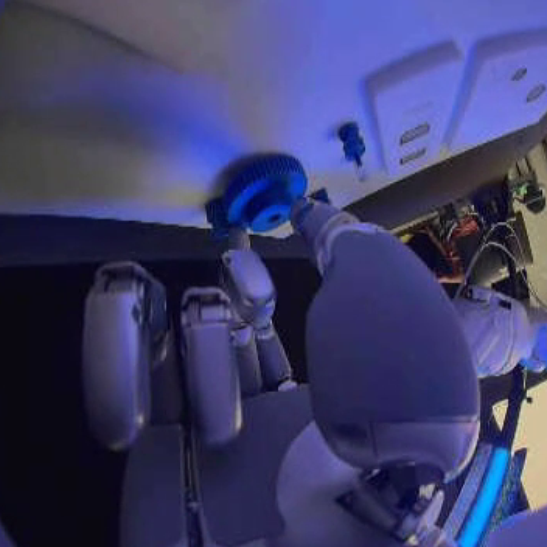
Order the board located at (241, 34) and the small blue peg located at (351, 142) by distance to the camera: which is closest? the board
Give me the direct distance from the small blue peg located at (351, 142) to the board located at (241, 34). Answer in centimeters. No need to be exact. 8 centimeters
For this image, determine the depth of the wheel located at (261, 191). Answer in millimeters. 132 millimeters
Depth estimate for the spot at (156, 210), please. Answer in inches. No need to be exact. 6 inches
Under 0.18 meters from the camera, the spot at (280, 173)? yes
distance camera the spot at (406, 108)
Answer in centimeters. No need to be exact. 9 centimeters
